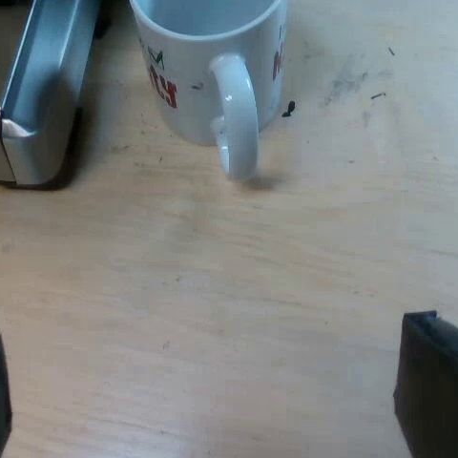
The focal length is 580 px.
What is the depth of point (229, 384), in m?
0.31
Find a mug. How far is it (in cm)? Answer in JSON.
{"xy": [208, 67], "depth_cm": 30.0}
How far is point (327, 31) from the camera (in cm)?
39.7
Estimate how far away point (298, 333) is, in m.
0.31
